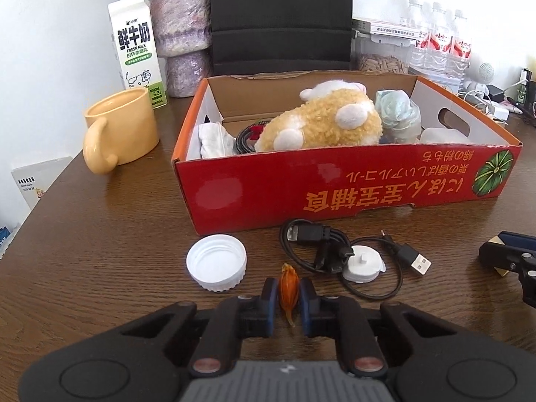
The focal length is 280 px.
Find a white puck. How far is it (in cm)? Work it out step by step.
Location: (363, 266)
Endpoints: (347, 260), (381, 272)
Apparent size = sqrt((381 - 347)^2 + (272 - 260)^2) = 36 px
Real size: about 2.5 cm
Distance = focal length * real size / apparent size = 280 * 2.5 / 36 = 19.4 cm
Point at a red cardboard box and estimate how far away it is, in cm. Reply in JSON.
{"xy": [327, 195], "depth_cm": 20.8}
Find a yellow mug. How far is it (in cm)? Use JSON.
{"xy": [120, 132], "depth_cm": 28.2}
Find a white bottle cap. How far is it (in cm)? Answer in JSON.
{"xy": [216, 262], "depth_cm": 17.9}
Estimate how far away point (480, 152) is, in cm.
20.1
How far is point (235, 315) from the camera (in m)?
0.085
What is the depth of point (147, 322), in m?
0.078
